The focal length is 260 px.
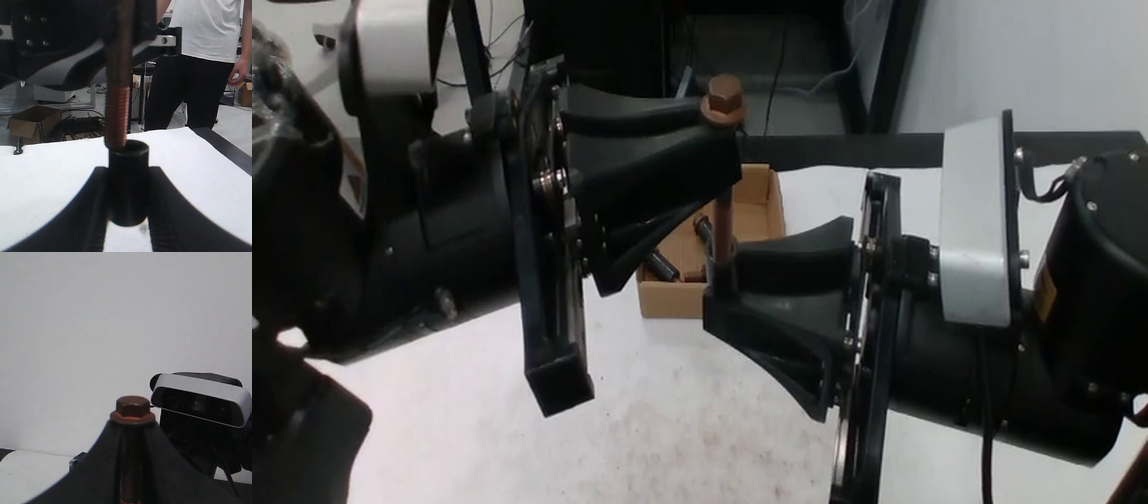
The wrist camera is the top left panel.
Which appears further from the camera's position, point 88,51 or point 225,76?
point 225,76

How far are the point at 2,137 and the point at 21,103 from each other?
0.795 metres

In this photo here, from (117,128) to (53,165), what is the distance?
560 millimetres

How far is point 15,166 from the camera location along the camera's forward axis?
0.624 metres

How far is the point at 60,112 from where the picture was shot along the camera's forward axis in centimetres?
223.0

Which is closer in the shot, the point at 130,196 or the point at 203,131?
the point at 130,196

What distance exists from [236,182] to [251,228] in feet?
0.455

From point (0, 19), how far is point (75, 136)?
185.3 cm

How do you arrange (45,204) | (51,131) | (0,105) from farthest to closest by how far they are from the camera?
(0,105)
(51,131)
(45,204)

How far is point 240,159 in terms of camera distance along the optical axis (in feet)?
2.232

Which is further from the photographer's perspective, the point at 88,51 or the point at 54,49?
the point at 54,49

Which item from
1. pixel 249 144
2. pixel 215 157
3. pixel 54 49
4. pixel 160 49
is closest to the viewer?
pixel 54 49

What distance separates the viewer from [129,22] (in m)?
0.091

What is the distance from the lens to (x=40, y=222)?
0.464 meters

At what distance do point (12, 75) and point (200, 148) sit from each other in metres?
0.643

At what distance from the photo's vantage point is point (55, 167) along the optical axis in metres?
0.622

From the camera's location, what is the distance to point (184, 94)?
1283 mm

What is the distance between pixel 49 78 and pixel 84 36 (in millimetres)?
47

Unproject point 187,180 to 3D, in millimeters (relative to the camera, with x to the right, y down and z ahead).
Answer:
(139, 122, 586)

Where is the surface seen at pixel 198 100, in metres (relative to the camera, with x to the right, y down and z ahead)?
(0.345, -0.122, 1.224)

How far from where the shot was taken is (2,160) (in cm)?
64.7

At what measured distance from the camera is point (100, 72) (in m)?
0.146

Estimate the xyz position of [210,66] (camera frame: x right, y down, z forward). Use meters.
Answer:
(0.379, -0.268, 1.146)
